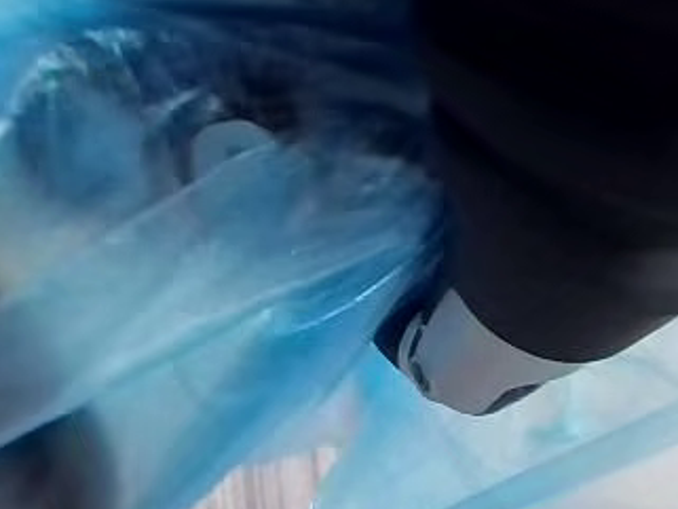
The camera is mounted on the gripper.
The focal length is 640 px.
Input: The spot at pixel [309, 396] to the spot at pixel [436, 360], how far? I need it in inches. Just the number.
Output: 1.0
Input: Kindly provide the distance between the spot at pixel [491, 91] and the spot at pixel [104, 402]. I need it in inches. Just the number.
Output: 3.4
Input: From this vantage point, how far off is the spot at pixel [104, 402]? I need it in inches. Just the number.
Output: 4.4
